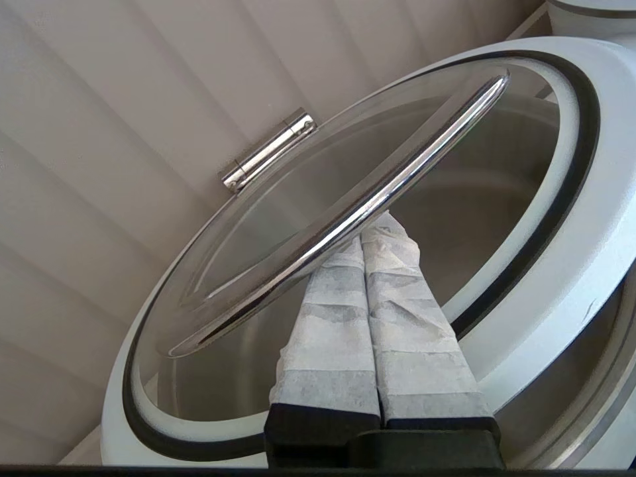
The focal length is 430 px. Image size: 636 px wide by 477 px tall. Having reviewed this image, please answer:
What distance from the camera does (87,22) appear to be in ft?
1.19

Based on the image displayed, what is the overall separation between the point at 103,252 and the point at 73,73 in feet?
0.54

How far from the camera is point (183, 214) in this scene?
1.477ft

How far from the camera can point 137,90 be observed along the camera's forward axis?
1.298ft

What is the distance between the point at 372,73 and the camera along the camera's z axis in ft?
1.59

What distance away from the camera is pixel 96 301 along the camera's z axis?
0.44 metres

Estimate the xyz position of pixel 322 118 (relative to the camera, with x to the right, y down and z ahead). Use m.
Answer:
(0.006, -0.132, 0.478)

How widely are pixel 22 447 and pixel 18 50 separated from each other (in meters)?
0.40

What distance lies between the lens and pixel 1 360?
0.42 meters

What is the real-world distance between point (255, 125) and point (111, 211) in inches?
6.54

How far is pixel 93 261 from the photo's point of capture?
0.43m

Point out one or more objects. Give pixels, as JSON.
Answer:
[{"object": "thin steel loop handle", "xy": [362, 212]}, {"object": "pot", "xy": [633, 371]}]

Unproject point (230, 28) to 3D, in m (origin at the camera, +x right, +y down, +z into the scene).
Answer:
(-0.083, -0.200, 0.412)

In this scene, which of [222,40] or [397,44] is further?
[397,44]

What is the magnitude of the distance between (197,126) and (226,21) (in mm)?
101

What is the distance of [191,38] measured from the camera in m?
0.40

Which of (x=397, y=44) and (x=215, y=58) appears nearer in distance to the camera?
(x=215, y=58)
